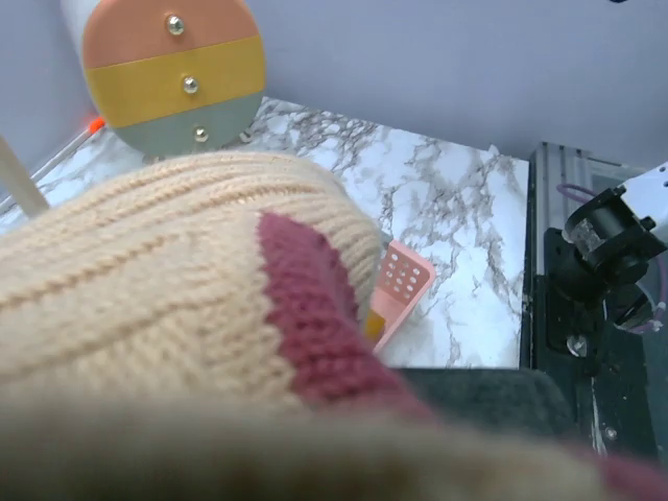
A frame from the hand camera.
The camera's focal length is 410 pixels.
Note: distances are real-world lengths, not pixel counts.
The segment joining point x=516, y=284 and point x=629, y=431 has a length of 20.0 cm.
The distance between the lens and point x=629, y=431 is 42.8 cm.
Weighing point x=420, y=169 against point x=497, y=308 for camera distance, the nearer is point x=497, y=308.
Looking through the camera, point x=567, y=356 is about 47.6 cm away.
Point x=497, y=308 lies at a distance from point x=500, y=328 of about 2.8 cm.
